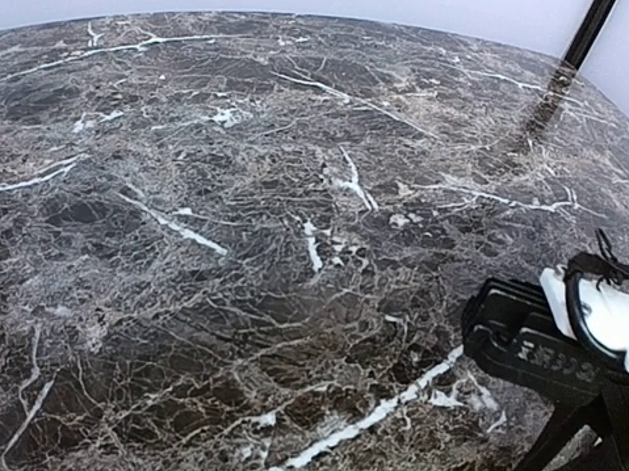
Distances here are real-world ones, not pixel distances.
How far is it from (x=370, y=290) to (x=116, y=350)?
147 millimetres

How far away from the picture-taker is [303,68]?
0.435 m

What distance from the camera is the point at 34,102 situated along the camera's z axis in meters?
0.321

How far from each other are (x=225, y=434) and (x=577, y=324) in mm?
154

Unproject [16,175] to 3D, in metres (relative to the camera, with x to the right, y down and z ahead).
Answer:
(-0.206, -0.046, 0.265)

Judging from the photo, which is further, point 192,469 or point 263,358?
point 263,358

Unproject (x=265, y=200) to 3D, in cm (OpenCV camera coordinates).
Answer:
(-3.2, -2.3, 29.6)

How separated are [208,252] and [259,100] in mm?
176

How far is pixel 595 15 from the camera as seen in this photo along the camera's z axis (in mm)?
716

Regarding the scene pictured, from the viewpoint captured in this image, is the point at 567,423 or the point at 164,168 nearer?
the point at 567,423

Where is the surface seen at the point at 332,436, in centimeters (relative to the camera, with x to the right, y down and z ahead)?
(1.0, 9.5, 20.0)

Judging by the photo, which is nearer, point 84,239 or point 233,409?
point 233,409

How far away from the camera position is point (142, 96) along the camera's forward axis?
0.350m

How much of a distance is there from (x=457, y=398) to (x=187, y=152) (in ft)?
0.790

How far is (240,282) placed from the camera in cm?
24.8

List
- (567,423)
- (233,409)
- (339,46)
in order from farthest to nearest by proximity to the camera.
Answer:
(339,46) → (233,409) → (567,423)

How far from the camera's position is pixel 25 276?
0.217 m

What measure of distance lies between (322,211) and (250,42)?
0.852 feet

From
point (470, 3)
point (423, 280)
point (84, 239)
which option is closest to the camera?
point (84, 239)

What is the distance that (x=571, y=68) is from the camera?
729 millimetres

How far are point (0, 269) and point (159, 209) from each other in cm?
10.6

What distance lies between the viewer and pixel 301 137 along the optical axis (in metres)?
0.352

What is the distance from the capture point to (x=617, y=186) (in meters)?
0.450
